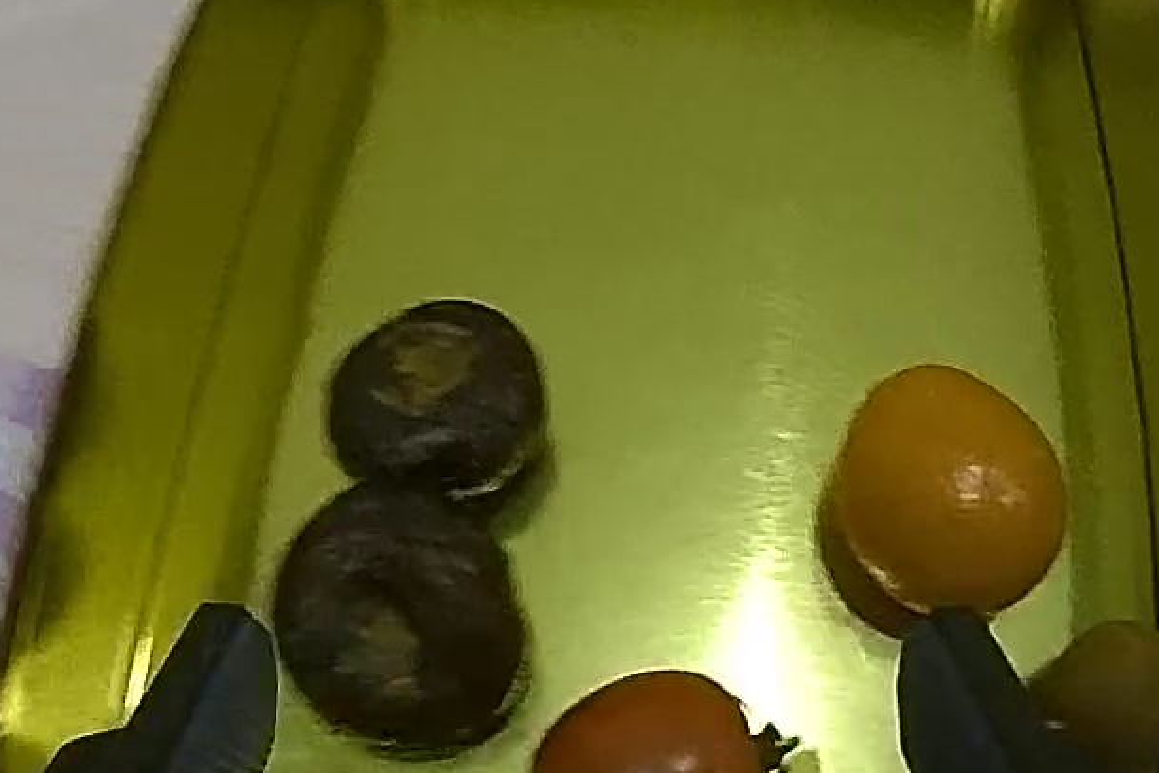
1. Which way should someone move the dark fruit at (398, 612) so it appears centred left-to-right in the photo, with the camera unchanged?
Right.
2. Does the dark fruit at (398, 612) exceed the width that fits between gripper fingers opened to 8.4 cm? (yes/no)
No.
